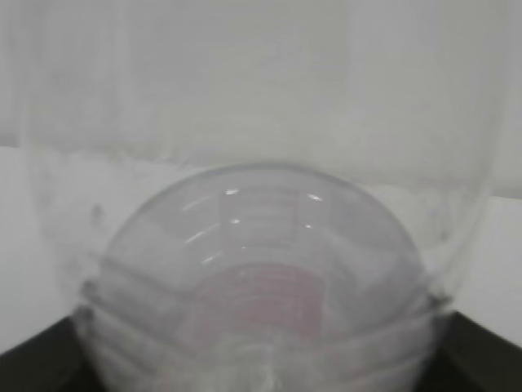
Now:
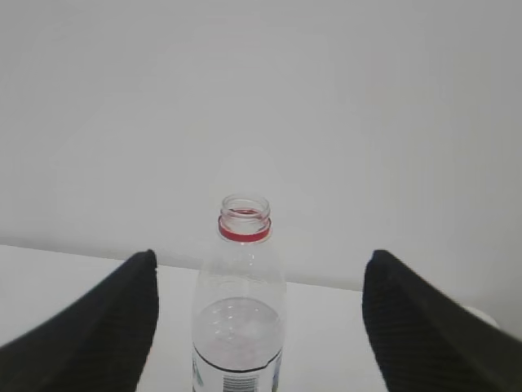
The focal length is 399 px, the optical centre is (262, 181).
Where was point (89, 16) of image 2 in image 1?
out of view
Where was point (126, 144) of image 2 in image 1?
out of view
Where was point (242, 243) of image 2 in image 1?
out of view
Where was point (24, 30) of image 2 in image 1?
out of view
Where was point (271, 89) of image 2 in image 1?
out of view
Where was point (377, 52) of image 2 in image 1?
out of view
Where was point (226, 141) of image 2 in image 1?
out of view
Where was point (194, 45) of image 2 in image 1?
out of view
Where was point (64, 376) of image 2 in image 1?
on the gripper
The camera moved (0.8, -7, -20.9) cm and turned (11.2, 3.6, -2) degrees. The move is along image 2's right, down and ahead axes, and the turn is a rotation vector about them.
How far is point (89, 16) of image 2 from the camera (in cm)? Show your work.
In image 1: out of view, so can't triangulate
Estimated depth ≈ 42.1 cm
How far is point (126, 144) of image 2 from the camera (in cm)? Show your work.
In image 1: out of view, so can't triangulate
Estimated depth ≈ 48.2 cm
